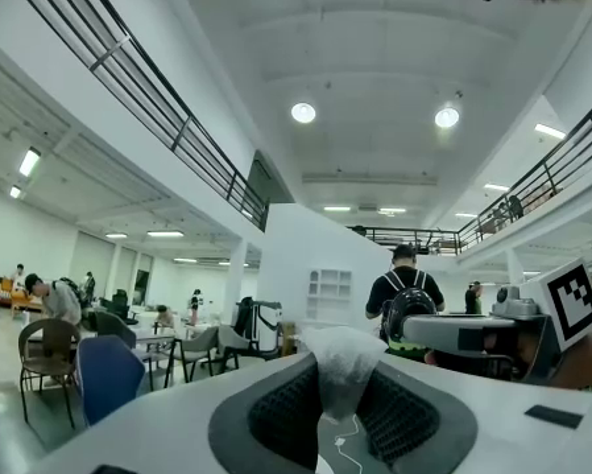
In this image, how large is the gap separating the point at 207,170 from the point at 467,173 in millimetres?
8243

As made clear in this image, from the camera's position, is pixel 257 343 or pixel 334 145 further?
pixel 334 145

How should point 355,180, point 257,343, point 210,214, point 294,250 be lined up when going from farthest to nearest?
point 355,180
point 294,250
point 210,214
point 257,343

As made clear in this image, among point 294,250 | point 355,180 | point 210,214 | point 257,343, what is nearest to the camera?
point 257,343

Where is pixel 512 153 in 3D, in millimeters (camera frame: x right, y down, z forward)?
(7171, -3143, 4150)

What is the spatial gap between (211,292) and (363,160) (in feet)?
29.834

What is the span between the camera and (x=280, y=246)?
6.031 m

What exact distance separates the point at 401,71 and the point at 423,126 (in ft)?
6.709

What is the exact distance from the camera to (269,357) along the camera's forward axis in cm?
365.6

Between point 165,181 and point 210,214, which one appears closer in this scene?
point 165,181

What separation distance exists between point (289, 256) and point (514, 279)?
237.61 inches

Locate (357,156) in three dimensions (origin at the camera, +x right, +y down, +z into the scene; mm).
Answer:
(2373, -3266, 7435)

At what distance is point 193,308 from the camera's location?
28.954ft

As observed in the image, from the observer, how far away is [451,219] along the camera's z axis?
29.964ft

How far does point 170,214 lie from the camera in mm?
4826

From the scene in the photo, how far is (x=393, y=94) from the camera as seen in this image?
4645 mm

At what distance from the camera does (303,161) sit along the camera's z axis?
8.396 metres

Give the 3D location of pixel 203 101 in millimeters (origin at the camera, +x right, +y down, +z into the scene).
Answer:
(-2116, -2967, 3918)

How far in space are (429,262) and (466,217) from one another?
18.042 ft

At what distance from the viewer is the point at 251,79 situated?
469.8 centimetres

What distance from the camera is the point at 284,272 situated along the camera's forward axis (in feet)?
18.543

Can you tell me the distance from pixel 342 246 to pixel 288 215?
6.563ft

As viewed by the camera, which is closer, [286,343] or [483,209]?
[286,343]
